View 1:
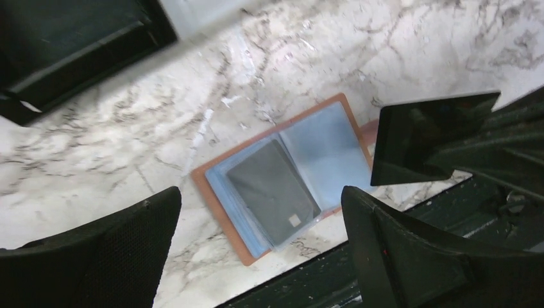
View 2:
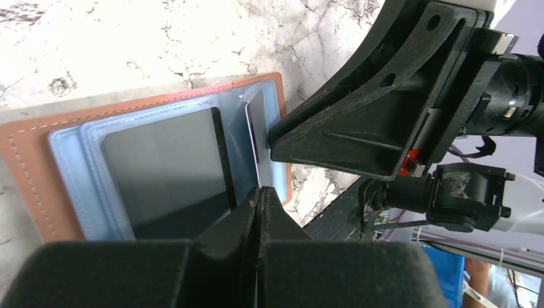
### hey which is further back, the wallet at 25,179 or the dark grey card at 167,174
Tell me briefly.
The dark grey card, by depth.

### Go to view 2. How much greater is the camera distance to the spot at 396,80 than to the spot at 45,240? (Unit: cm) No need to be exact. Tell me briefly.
4 cm, approximately.

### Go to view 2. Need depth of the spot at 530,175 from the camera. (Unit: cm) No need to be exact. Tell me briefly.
The camera is 56 cm from the spot at 530,175.

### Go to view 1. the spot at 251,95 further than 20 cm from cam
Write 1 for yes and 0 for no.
1

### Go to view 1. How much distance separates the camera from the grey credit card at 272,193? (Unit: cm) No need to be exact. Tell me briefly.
It's about 25 cm away.

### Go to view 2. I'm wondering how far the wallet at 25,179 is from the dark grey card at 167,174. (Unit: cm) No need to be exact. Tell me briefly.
roughly 5 cm

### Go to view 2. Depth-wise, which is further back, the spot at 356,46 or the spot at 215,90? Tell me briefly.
Probably the spot at 356,46.

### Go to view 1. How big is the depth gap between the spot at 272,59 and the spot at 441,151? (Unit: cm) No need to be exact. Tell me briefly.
It's 9 cm deeper.

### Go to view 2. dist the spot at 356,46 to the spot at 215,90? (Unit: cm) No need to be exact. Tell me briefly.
Best guess: 21 cm.

